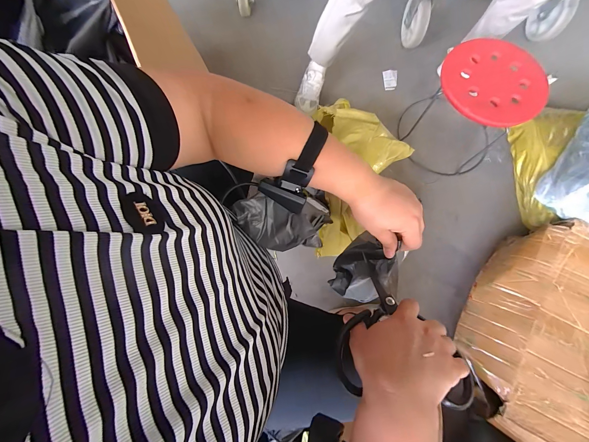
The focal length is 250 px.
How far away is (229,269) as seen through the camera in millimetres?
273

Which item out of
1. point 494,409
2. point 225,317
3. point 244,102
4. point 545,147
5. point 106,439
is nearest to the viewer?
point 106,439

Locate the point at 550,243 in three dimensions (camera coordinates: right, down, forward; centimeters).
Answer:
(73.4, 6.6, 71.8)

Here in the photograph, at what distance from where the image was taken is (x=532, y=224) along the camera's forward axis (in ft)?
2.728

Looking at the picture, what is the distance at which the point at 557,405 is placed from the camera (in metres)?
0.625

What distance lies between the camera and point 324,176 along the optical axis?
12.27 inches

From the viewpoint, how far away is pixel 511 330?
693mm

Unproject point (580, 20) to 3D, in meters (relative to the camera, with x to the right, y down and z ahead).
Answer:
(1.365, -0.955, 1.196)

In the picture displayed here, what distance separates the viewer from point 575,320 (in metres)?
0.679

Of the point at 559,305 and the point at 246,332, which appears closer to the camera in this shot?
the point at 246,332

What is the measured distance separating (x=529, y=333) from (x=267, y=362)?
0.785m

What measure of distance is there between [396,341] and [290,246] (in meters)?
0.193

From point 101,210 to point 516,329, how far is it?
95.5cm

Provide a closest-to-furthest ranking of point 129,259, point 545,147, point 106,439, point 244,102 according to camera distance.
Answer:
point 106,439 → point 129,259 → point 244,102 → point 545,147

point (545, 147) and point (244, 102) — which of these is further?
point (545, 147)

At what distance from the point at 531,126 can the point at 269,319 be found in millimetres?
1134

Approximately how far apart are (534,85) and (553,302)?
640 mm

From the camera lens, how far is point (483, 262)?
86.4cm

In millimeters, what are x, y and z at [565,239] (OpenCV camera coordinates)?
(773, 52, 714)

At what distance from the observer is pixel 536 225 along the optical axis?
2.667ft

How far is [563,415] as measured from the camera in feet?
2.032

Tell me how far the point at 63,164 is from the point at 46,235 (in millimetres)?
55

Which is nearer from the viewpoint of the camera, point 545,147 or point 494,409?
point 494,409
